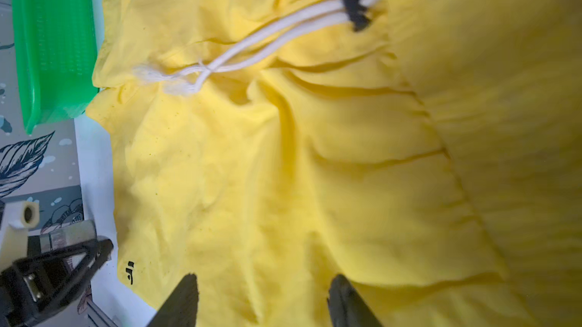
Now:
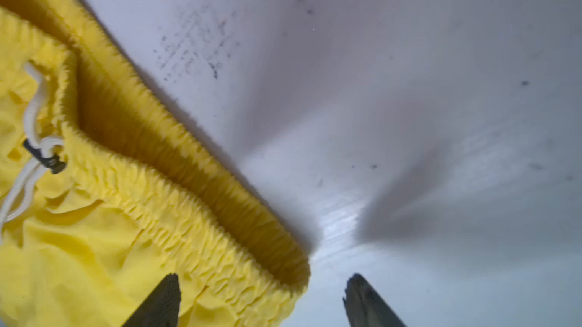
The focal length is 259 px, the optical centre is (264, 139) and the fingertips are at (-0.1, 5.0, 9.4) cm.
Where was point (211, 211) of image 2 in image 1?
out of view
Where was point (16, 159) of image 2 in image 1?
[278, 2]
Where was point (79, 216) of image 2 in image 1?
[335, 94]
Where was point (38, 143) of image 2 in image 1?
out of view
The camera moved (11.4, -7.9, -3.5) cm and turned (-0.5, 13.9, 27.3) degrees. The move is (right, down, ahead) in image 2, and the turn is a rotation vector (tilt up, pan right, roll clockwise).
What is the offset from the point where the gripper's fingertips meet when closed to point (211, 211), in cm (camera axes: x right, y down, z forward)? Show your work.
Match in image 1: out of view, so can't triangulate
Estimated depth ≈ 12.7 cm
Right of the camera ≈ -2.6 cm
Down from the camera ≈ 3.3 cm
Offset = (right, down, depth) - fingertips = (-2.6, 3.3, 12.7) - (-0.1, 5.0, 9.4) = (-2.5, -1.7, 3.3) cm
If I closed now, would that point be between the fingertips? no
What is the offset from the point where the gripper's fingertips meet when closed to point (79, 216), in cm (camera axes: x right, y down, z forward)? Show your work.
Match in image 1: (335, 94)
Lens distortion: small
Corrected for the turn = (335, 94) rotated by (0.5, -13.9, -27.3) degrees = (245, 80)
Shift in x = 245 - 79 = 166 px
Pixels from centre = 245 - 264 = -19 px
Depth = (focal length · move right - pixels from centre · move ahead) / shift = (259 · 11.4 - (-19) · (-3.5)) / 166 = (2952.6 - 66.5) / 166 = 2886.1 / 166 = 17.4 cm
Right of the camera ≈ -12.5 cm
Down from the camera ≈ 4.8 cm
Offset = (right, down, depth) - fingertips = (-12.5, 4.8, 17.4) - (-0.1, 5.0, 9.4) = (-12.4, -0.2, 8.0) cm
If I closed now, would that point be between the fingertips? no
